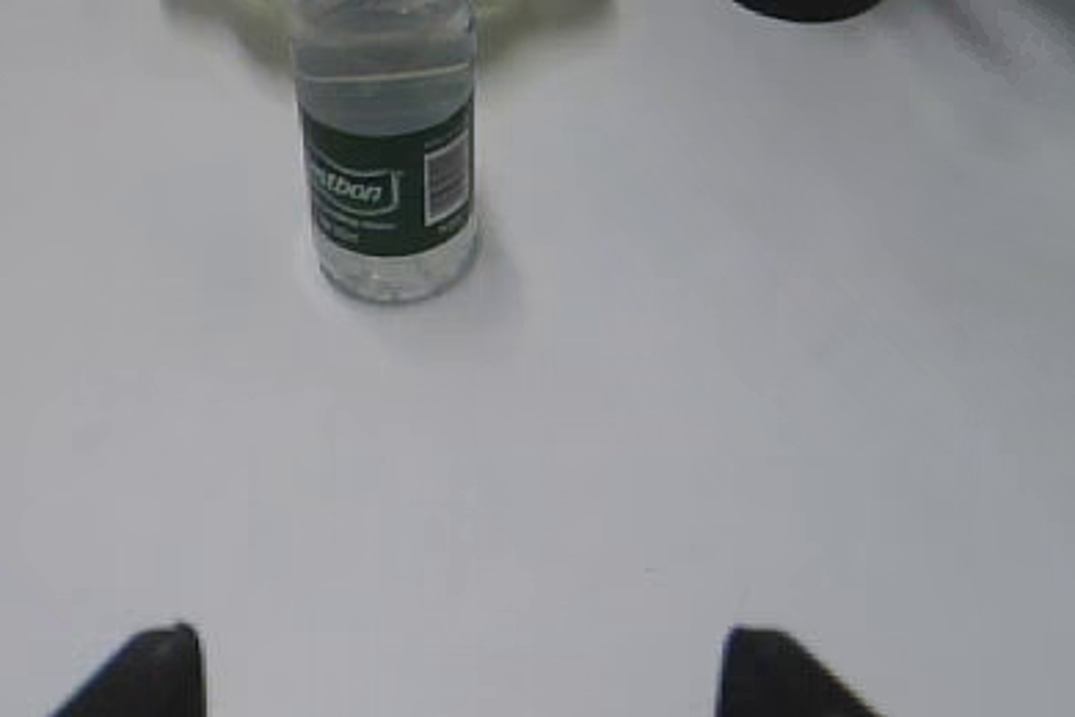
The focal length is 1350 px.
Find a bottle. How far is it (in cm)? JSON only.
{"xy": [384, 4], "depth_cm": 39.5}
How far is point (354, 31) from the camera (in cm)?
39.9
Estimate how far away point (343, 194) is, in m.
0.440
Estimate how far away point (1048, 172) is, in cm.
51.9
